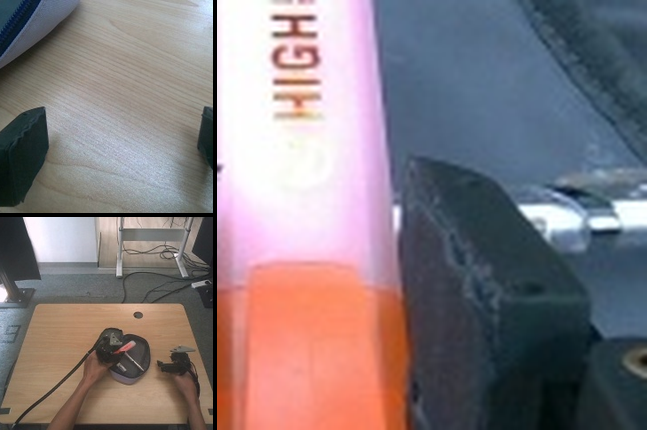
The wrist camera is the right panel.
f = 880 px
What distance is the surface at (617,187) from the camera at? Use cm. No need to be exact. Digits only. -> 17
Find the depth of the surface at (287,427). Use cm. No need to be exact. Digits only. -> 9
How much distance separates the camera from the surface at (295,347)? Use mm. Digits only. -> 93
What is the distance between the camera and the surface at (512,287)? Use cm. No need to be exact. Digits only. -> 8
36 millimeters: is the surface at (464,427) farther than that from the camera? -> Yes
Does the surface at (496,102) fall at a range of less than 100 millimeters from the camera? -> No
